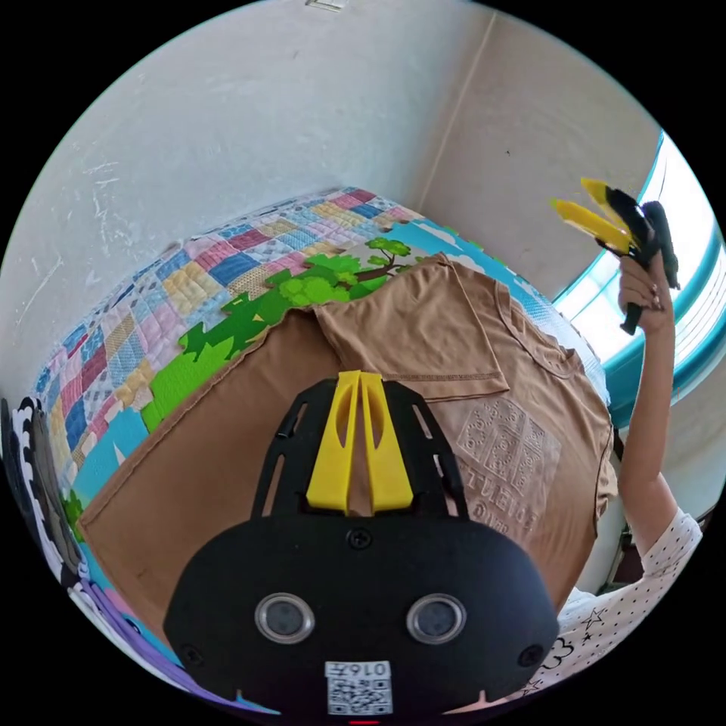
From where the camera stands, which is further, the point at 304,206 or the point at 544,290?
the point at 544,290

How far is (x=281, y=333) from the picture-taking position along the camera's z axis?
0.766ft

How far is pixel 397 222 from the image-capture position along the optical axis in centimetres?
44.8

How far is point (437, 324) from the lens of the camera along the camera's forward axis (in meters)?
0.29

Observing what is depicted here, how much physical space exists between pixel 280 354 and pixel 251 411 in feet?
0.23

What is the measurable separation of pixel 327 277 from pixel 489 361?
266 mm

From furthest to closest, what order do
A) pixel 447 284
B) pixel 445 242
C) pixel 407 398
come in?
pixel 445 242 > pixel 447 284 > pixel 407 398

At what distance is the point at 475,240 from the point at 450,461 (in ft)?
4.92

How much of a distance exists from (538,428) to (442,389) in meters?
0.17

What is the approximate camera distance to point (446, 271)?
33.8cm

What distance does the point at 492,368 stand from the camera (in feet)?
0.86

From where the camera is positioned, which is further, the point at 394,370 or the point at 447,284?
the point at 447,284

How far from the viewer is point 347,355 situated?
23.2 cm

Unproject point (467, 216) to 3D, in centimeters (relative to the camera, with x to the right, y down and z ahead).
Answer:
(63.2, -94.1, 100.6)

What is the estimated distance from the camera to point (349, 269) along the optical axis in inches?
12.52

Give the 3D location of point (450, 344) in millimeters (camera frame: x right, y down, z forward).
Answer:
(117, -35, 276)

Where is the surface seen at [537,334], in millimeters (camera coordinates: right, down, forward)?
(333, -69, 325)

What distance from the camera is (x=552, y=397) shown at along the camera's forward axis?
266 mm

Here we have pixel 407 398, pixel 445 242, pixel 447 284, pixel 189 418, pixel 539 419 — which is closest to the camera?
pixel 407 398

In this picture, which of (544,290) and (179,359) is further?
(544,290)

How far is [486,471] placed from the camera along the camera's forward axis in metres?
0.20

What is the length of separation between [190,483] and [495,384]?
370mm

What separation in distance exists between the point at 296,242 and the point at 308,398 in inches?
15.31
